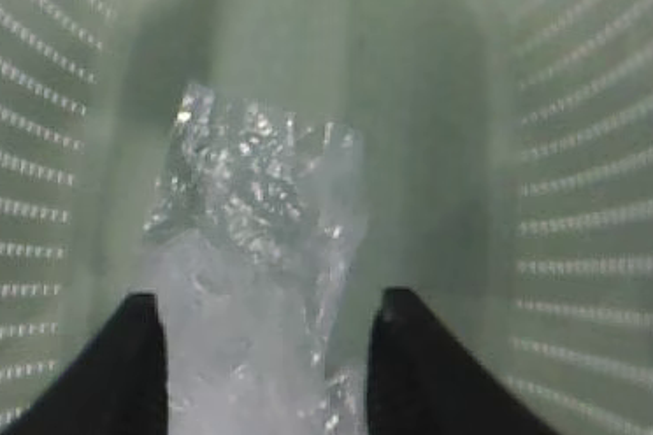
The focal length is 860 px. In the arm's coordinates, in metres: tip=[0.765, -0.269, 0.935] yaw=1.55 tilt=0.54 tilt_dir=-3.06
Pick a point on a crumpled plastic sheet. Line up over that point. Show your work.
Crumpled plastic sheet: pixel (253, 328)
Spot straight below the gripper: (282, 270)
Offset right in the picture ≈ -0.009 m
Offset up in the picture ≈ -0.017 m
Picture right, in the arm's axes = (cos(yaw), sin(yaw)) = (cos(1.55), sin(1.55)) = (0.021, 1.000)
Picture up, in the arm's axes = (-sin(yaw), cos(yaw)) = (-1.000, 0.021)
Move = offset right × picture right + offset up × picture up = -0.009 × (0.021, 1.000) + (-0.017) × (-1.000, 0.021) = (0.017, -0.009) m
Target = tip + move = (0.765, -0.269) + (0.017, -0.009) = (0.782, -0.278) m
Length of the move = √(0.017² + (-0.009)²) = 0.019 m
Lined up before the move (within 0.02 m)? 0.019 < 0.02, so yes
